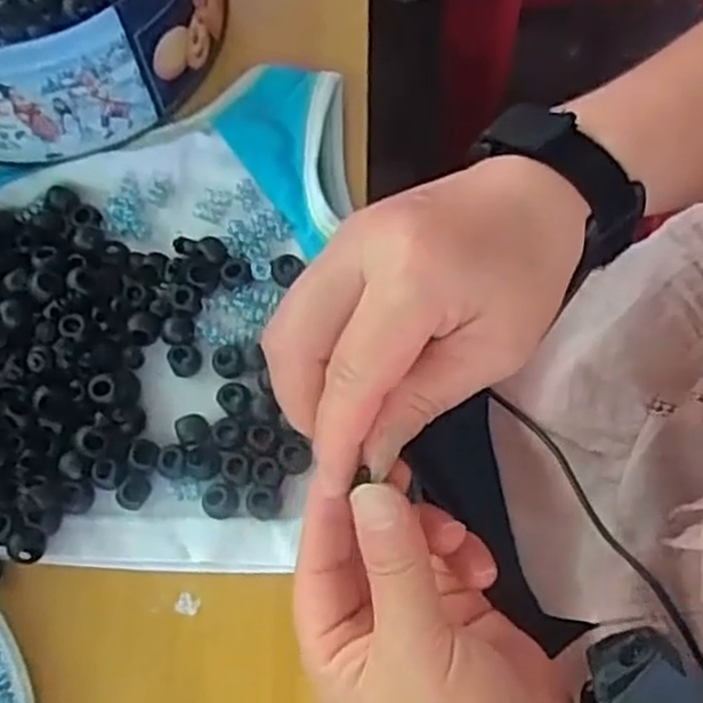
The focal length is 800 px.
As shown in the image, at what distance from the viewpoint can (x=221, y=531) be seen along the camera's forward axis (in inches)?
13.95

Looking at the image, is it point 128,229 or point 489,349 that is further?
point 128,229

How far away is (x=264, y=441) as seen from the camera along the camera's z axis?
360mm

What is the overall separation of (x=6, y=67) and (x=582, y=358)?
301 millimetres

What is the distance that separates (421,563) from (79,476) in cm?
17.5

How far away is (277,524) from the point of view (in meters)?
0.353

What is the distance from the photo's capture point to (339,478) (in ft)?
0.905

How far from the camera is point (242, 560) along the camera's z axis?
1.146ft

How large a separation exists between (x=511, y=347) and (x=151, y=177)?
22.3 cm

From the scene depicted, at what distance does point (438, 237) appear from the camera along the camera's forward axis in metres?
0.259

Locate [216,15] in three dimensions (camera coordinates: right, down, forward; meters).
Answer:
(-0.068, -0.170, 0.440)

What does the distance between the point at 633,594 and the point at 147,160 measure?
12.70 inches

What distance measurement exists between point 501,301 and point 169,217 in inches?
8.08

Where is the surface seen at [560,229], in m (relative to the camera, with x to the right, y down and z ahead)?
(0.075, -0.042, 0.289)

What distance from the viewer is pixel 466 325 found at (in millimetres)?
275

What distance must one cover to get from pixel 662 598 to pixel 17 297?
1.058 ft

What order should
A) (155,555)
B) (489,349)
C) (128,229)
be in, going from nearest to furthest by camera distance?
1. (489,349)
2. (155,555)
3. (128,229)

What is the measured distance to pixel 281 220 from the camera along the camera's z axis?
1.326 ft

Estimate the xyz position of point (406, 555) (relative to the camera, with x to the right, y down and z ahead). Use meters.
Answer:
(0.019, 0.069, 0.261)

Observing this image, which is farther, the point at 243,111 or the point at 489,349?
the point at 243,111

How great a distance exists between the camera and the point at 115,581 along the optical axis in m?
0.354

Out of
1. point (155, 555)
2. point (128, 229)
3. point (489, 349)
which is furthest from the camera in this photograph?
point (128, 229)

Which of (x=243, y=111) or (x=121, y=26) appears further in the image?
(x=243, y=111)
